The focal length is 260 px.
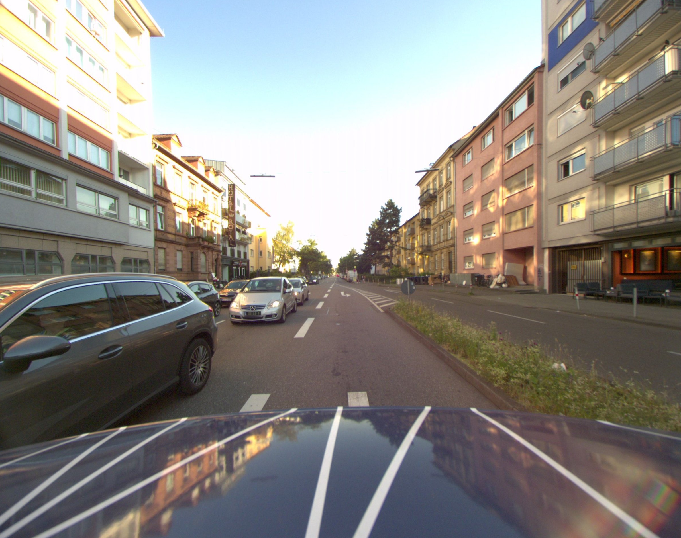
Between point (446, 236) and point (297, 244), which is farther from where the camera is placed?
point (297, 244)

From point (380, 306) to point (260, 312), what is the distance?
273 inches

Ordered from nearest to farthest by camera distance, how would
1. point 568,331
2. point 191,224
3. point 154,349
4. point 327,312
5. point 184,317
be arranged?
point 154,349
point 184,317
point 568,331
point 327,312
point 191,224

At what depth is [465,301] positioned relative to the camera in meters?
16.2

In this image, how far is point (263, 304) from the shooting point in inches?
326

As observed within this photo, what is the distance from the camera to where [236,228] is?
35.3 meters

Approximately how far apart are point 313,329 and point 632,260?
17.4 m

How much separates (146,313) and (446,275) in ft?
112

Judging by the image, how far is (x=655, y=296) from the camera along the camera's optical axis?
37.6 feet

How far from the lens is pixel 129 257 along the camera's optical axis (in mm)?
19500

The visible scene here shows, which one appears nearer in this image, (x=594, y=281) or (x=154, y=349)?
(x=154, y=349)

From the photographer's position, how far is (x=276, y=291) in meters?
9.16

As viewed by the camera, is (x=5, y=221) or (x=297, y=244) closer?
(x=5, y=221)

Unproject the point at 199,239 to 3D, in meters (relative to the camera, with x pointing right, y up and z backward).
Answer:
(-14.68, 3.04, -27.18)

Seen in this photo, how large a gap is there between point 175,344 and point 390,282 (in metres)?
39.6

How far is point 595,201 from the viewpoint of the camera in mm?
14251

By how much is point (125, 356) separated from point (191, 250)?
92.8 feet

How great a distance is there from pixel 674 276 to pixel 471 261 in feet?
47.9

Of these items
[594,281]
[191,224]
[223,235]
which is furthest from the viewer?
[223,235]

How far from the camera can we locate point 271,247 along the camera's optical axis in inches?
2113

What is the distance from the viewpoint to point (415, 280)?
3564 centimetres

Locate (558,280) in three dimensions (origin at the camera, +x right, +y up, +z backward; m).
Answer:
(14.46, -0.82, -17.22)

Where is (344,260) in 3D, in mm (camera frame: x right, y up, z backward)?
(1106, 2165, -67793)
